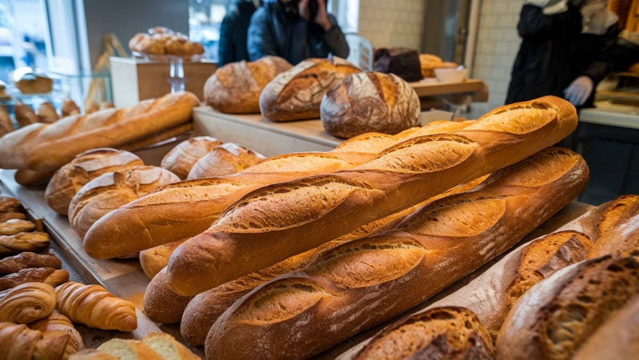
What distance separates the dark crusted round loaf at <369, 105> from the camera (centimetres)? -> 102.8 centimetres
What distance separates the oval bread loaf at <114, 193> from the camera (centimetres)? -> 87.3 centimetres
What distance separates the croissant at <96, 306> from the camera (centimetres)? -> 67.8 centimetres
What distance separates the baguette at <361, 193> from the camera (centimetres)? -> 66.5 centimetres
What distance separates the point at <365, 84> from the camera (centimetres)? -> 105.8 centimetres
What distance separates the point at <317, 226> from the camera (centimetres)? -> 63.3 centimetres
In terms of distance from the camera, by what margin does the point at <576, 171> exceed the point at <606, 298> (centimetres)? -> 41.4 centimetres
